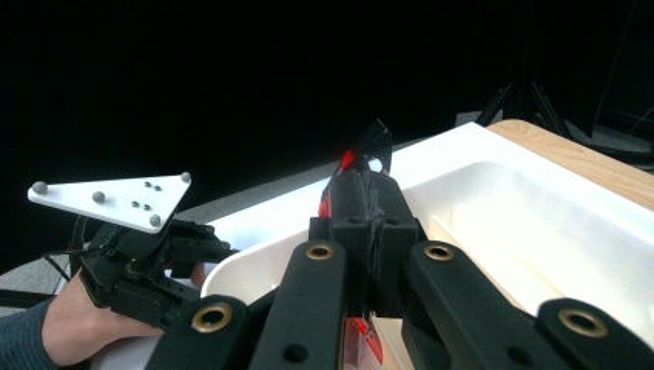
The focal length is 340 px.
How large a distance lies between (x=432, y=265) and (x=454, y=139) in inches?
16.07

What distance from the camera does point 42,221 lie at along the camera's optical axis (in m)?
1.080

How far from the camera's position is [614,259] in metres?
0.188

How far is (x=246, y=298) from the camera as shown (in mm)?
230

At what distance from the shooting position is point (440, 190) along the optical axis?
0.250 metres

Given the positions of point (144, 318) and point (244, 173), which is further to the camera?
point (244, 173)

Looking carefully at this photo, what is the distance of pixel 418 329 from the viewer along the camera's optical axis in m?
0.074

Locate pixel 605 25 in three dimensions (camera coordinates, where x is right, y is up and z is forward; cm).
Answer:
(90.1, 51.5, 107.7)

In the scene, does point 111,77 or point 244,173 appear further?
point 244,173

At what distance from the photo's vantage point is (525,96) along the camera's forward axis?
48.98 inches

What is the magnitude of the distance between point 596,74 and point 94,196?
1.464 metres

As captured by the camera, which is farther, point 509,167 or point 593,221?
point 509,167

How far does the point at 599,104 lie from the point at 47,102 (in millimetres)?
1726

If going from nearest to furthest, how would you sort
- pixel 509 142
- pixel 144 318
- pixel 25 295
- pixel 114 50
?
pixel 144 318
pixel 509 142
pixel 114 50
pixel 25 295

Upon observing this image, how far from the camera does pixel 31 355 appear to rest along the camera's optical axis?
9.49 inches

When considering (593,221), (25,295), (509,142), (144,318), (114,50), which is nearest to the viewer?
(593,221)

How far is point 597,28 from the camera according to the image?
1.095m

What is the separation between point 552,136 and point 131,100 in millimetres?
988

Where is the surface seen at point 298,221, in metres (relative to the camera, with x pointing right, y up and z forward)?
(-0.032, -0.042, 0.384)

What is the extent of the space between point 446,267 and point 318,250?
0.088 ft

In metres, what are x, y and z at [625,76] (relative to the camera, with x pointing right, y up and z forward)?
(1.032, 0.374, 1.151)

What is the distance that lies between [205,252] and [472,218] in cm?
21.9

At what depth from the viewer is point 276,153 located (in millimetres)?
1164
